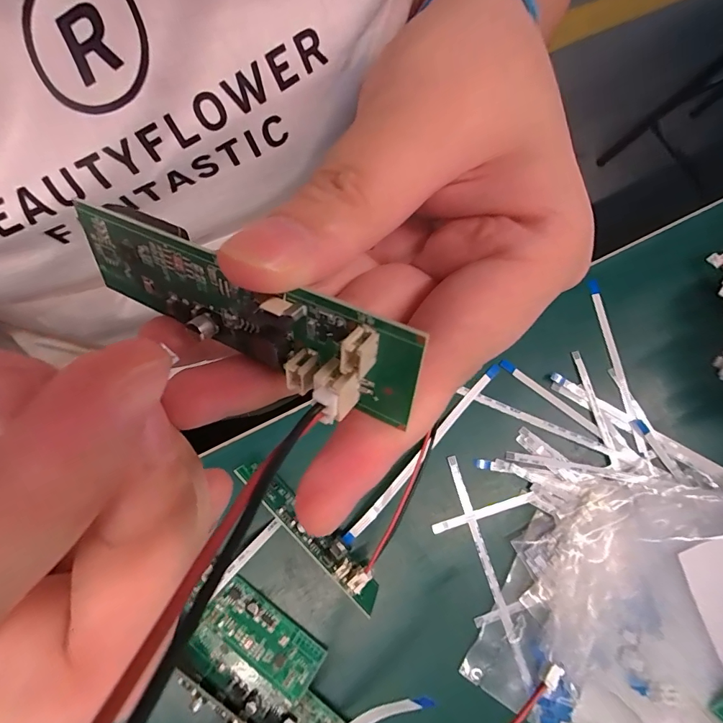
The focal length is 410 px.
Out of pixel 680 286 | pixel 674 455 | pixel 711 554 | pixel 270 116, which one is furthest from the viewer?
pixel 680 286

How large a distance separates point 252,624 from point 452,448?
4.76 inches

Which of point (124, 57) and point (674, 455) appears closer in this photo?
point (124, 57)

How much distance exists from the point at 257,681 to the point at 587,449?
185 mm

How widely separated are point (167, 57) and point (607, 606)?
262 mm

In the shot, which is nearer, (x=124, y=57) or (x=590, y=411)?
(x=124, y=57)

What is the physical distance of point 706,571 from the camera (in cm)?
17.0

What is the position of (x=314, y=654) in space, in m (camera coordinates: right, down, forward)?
(-0.021, 0.129, 0.180)

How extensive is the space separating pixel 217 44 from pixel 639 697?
11.37 inches

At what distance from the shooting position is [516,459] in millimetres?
201

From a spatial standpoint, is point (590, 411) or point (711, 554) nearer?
point (711, 554)

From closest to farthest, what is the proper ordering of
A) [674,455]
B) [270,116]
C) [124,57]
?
[124,57] → [270,116] → [674,455]

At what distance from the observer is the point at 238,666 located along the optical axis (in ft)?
0.580

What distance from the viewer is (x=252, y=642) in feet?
0.582

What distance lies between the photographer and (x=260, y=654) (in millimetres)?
176

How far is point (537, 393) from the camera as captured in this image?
209 mm

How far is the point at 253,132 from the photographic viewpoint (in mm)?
142

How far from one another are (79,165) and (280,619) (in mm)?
193

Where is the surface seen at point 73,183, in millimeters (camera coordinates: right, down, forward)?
(-91, -57, 128)

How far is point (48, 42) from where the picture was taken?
117 mm

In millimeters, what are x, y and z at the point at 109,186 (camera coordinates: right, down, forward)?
(-83, -58, 133)

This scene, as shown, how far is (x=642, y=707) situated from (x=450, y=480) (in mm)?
116

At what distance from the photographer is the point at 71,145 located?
0.406 ft
